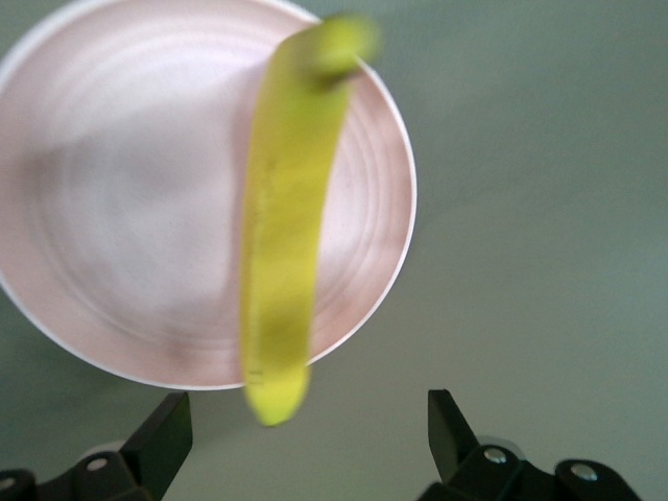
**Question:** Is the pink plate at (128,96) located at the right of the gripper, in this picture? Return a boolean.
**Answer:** false

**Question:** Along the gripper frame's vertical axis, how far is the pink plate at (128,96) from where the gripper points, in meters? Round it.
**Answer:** 0.13 metres up

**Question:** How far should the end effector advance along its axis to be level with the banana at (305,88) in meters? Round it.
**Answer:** approx. 0.04 metres

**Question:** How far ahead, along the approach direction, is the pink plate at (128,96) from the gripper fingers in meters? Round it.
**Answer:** approx. 0.03 metres

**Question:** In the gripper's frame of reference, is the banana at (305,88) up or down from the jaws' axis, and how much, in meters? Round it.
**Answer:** 0.13 metres up

